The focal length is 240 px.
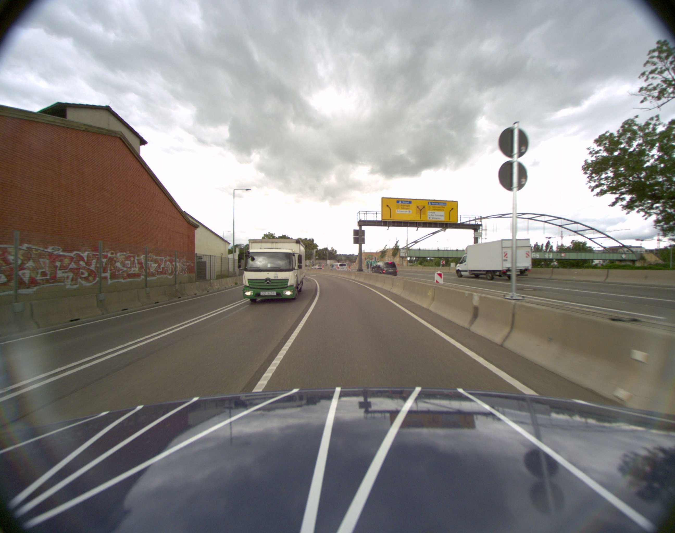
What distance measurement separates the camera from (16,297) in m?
7.94

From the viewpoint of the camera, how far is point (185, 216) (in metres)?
19.4

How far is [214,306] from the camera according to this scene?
1135 cm

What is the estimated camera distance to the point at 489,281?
17993 mm

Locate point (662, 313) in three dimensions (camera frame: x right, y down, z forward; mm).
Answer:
(9237, 1271, 6767)

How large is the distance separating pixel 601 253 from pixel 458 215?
279 feet

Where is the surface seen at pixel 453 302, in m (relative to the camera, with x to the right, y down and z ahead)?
(3.01, 0.88, 6.23)

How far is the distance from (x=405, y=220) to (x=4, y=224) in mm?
25752

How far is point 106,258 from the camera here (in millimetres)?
11641

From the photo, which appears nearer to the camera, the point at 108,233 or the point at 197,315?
the point at 197,315

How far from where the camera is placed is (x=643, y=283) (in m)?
12.4

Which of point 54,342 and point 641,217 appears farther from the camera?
point 641,217

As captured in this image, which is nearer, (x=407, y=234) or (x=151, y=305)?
(x=151, y=305)

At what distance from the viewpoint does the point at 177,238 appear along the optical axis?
1836 centimetres

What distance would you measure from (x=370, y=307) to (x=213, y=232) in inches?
1282

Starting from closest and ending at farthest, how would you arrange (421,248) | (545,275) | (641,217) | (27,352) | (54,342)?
(27,352), (54,342), (545,275), (641,217), (421,248)

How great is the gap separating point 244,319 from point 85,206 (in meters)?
9.50

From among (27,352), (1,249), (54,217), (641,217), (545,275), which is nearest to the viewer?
(27,352)

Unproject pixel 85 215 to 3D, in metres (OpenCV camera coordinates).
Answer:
(-11.22, -2.39, 10.49)

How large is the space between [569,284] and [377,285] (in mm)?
11180

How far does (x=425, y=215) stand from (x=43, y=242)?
27.2 metres

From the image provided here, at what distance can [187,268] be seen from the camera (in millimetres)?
19991

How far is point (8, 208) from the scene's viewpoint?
25.3 feet
